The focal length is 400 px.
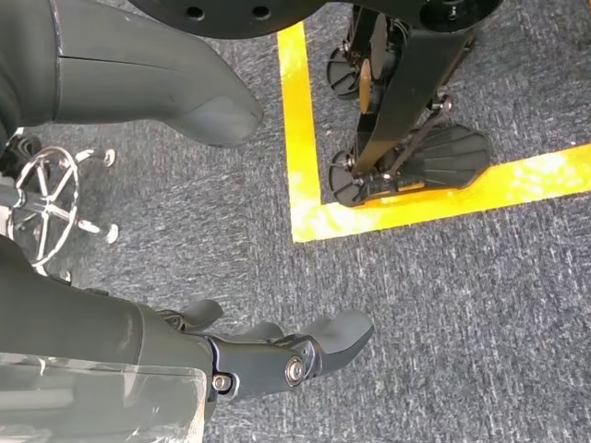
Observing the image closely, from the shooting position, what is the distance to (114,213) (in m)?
1.055

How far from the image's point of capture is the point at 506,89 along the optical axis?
0.641m

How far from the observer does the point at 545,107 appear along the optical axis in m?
0.611

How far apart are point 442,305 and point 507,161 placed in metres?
0.239

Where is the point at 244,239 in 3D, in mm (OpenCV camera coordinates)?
(-109, 38, 828)

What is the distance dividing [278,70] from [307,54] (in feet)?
0.237

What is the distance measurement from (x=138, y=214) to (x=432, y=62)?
0.847 metres

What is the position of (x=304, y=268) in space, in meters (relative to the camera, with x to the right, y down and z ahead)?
(0.015, 0.088, 0.750)

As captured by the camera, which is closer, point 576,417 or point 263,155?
point 576,417

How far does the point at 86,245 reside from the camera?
3.570 ft

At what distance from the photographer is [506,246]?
0.602 metres

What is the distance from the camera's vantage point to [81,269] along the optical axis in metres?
1.082

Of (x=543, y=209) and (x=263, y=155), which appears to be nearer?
(x=543, y=209)

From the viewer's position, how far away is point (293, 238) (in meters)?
0.773

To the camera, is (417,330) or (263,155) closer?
(417,330)

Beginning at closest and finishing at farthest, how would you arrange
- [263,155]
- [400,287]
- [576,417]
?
[576,417] → [400,287] → [263,155]

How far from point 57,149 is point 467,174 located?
3.512ft

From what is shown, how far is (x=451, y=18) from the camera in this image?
0.301 meters

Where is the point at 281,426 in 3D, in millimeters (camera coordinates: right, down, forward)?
(-27, 372, 712)

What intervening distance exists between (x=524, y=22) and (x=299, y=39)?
1.354 feet

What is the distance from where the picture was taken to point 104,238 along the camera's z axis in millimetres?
1052

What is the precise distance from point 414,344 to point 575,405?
0.675 ft

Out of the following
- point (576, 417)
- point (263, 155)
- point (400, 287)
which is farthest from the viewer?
point (263, 155)
